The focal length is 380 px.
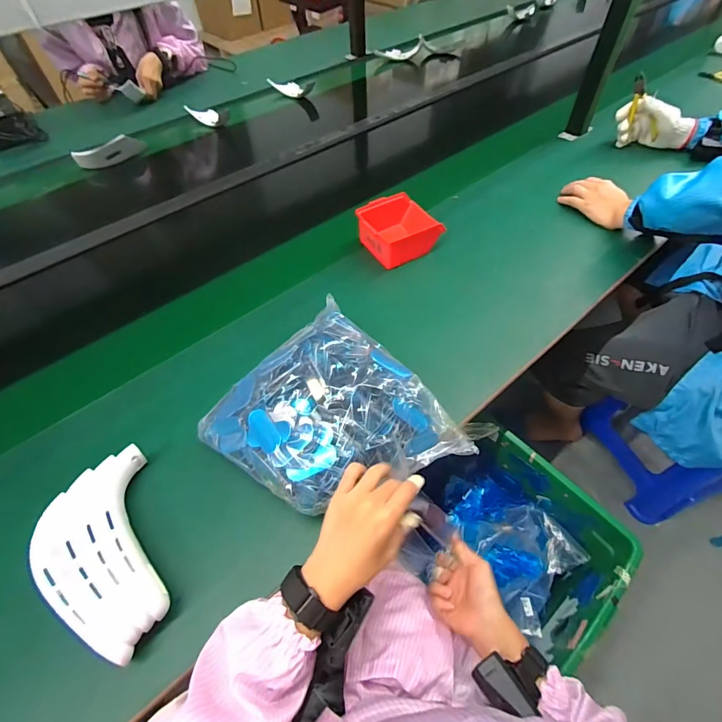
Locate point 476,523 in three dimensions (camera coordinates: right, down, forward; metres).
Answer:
(0.213, 0.299, 0.687)

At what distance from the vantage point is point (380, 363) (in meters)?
0.488

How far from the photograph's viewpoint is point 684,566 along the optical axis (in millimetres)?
1066

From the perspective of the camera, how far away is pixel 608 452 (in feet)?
3.719

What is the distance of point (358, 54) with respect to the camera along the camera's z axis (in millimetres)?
1363

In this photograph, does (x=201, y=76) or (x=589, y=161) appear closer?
(x=589, y=161)

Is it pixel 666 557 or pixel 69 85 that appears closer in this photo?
pixel 666 557

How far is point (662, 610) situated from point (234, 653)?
4.372ft

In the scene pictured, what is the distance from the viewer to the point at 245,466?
461 mm

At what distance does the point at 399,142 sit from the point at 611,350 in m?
1.454

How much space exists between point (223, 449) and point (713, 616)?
1392mm

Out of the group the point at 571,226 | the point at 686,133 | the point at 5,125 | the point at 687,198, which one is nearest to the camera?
the point at 687,198

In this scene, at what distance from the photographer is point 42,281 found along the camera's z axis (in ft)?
4.315

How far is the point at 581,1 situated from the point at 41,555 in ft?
8.537

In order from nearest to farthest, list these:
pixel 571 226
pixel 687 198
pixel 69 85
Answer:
pixel 687 198 → pixel 571 226 → pixel 69 85

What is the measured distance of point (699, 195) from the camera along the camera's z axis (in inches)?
22.54

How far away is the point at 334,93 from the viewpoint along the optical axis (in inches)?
56.21

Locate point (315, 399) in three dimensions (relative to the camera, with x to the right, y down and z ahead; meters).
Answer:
(-0.056, 0.048, 0.471)

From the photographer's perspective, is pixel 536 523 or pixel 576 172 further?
pixel 576 172

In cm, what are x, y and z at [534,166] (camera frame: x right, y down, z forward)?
(42.2, -47.0, 92.9)

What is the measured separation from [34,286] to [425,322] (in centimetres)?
135.0

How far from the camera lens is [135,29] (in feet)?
3.895

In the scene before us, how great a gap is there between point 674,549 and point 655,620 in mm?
215
